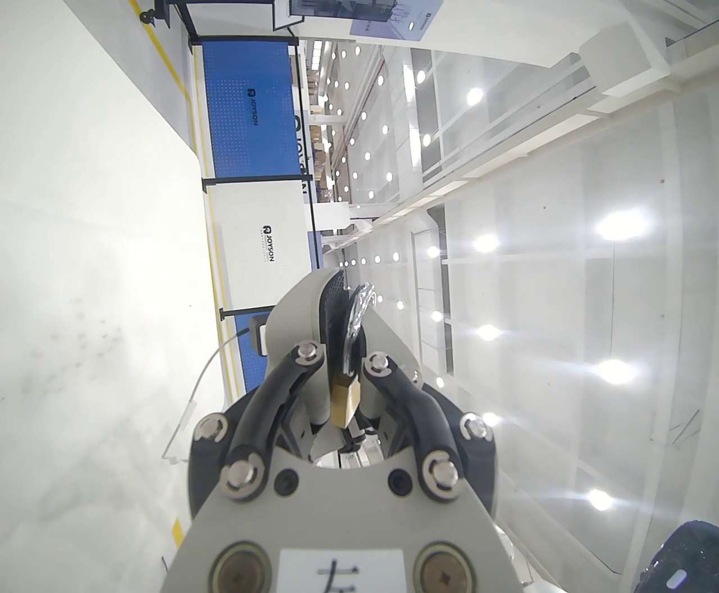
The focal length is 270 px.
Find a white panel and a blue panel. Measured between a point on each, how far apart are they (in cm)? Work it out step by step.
White panel: pixel (264, 247), depth ≈ 290.3 cm
Blue panel: pixel (248, 106), depth ≈ 268.0 cm
Gap across the image ≈ 143.1 cm
Depth gap = 290.3 - 268.0 = 22.3 cm
Distance = √(gap across the image² + depth gap²) = √(143.1² + 22.3²) = 144.8 cm
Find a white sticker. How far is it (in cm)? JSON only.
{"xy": [342, 569], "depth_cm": 4.6}
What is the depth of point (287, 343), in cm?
10.0
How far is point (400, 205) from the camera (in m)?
4.98
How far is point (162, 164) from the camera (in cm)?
39.7
